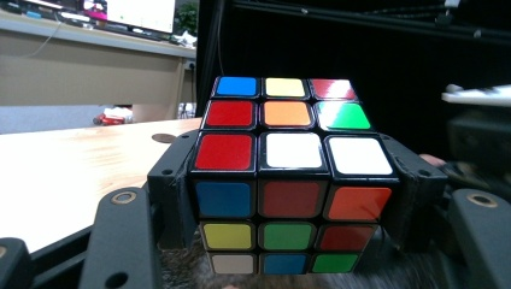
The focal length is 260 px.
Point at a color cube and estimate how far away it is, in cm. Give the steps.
Pixel: (293, 178)
Edge pixels: (188, 175), (397, 175)
Apparent size = 397 - 188 = 209 px
Physical size ≈ 6.0 cm
Depth = focal length · physical size / apparent size = 260 · 6.0 / 209 = 7.5 cm
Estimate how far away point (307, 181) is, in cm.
7.5
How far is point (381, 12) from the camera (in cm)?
107.0
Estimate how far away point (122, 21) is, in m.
1.729
